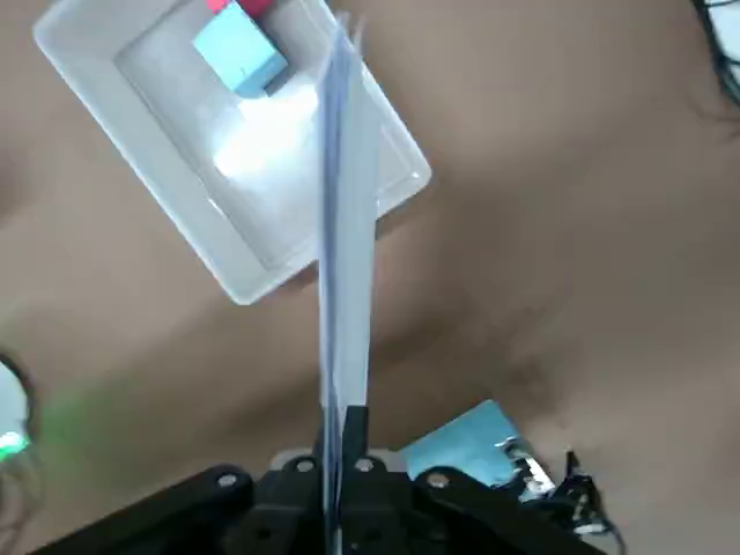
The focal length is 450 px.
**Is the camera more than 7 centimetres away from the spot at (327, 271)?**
yes

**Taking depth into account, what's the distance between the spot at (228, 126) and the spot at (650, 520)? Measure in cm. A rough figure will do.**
about 77 centimetres

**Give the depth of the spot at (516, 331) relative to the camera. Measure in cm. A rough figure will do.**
about 56 centimetres

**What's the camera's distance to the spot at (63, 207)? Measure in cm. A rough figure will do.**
about 56 centimetres

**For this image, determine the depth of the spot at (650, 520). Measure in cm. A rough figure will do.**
about 62 centimetres

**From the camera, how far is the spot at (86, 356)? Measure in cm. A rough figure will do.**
about 61 centimetres

